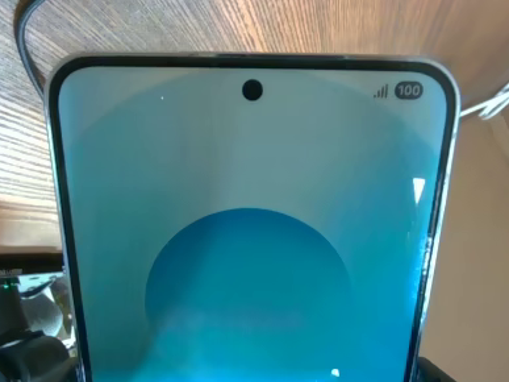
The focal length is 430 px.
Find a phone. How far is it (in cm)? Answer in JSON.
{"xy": [253, 166], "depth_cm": 7.5}
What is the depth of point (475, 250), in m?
0.825
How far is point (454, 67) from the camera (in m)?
0.496
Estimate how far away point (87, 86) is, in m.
0.072
